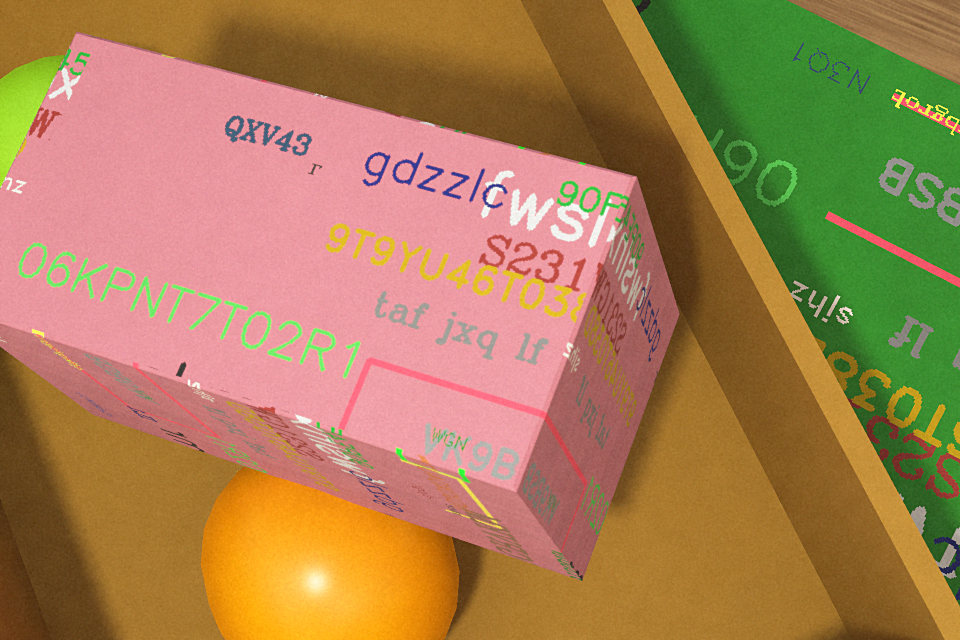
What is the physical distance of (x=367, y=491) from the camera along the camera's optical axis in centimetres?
37.8

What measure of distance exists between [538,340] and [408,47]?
20.4 centimetres

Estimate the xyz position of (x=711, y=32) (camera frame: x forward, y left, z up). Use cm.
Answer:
(51.4, -6.7, 8.4)

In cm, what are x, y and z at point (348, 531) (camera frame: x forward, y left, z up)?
(39.8, 3.0, -4.8)

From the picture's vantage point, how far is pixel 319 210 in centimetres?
34.5

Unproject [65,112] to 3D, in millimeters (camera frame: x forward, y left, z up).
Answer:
(366, 86, 43)

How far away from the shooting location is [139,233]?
35.2 cm

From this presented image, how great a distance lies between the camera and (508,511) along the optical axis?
338 millimetres

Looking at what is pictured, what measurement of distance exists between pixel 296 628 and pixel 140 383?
0.242 ft

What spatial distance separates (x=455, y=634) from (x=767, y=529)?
0.282 ft

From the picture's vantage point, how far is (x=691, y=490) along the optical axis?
0.466 meters

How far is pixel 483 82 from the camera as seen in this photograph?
0.506 metres

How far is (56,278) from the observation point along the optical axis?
1.156ft

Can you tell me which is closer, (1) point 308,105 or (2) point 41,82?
(1) point 308,105

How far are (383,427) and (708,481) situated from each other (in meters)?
0.162

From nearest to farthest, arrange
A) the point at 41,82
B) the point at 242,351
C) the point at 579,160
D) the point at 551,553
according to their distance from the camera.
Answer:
the point at 242,351 → the point at 551,553 → the point at 41,82 → the point at 579,160

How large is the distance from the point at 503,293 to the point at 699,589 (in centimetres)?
15.6

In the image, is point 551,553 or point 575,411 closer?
point 575,411

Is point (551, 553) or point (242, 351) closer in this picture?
point (242, 351)

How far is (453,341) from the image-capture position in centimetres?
32.9

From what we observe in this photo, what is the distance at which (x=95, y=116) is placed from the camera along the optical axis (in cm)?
36.4

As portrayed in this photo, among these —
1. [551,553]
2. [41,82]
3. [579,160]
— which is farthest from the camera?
[579,160]

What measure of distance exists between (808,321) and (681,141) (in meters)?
0.088
